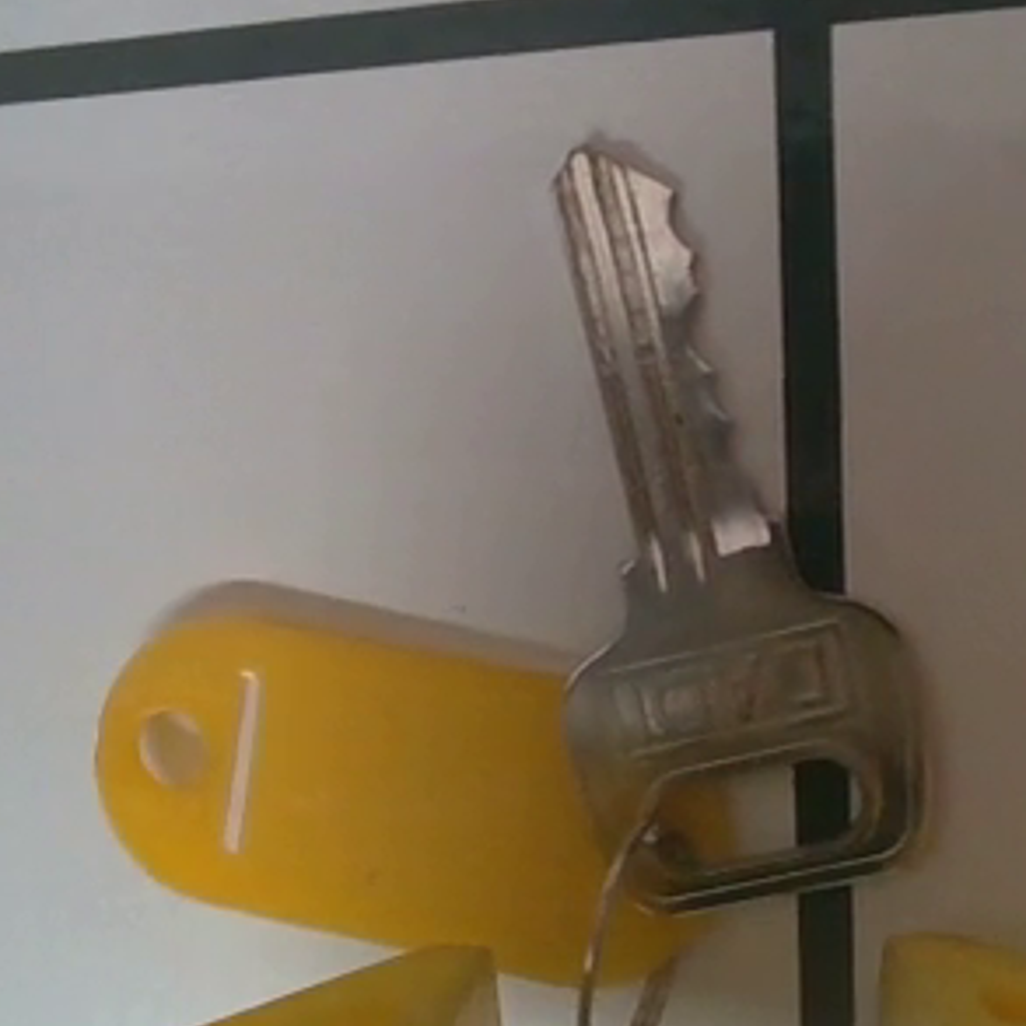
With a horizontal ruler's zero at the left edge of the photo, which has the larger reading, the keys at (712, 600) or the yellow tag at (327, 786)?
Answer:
the keys
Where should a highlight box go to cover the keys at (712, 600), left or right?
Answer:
right
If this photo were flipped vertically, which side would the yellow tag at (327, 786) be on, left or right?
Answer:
left
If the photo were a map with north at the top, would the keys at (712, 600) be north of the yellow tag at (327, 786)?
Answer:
yes
